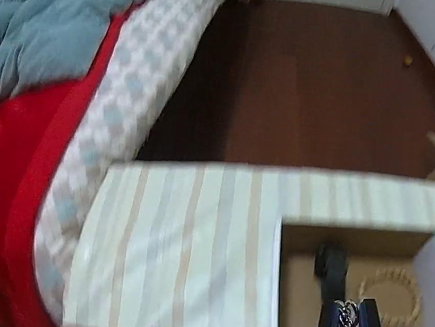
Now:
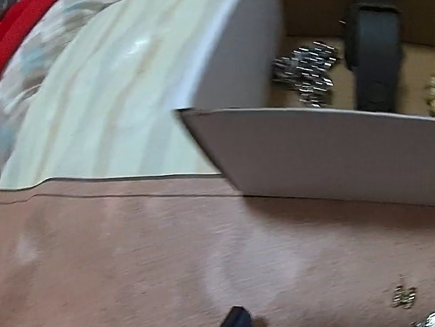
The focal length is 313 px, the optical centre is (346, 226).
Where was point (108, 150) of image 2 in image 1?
[180, 323]
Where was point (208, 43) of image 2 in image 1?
[275, 308]
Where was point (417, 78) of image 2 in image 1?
[352, 282]
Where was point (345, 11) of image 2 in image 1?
[316, 246]
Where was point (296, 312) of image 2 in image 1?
out of view
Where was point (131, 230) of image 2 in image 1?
out of view
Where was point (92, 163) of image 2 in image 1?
out of view
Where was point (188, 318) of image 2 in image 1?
out of view
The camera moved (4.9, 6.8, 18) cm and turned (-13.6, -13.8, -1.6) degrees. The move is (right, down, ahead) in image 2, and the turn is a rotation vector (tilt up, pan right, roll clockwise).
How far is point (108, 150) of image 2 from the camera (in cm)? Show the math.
Match in image 1: (180, 323)
Lens distortion: too large to triangulate
Depth by eye ≈ 14.9 cm
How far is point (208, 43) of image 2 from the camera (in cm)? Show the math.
Match in image 1: (275, 308)
Lens distortion: too large to triangulate
Depth by eye ≈ 8.6 cm
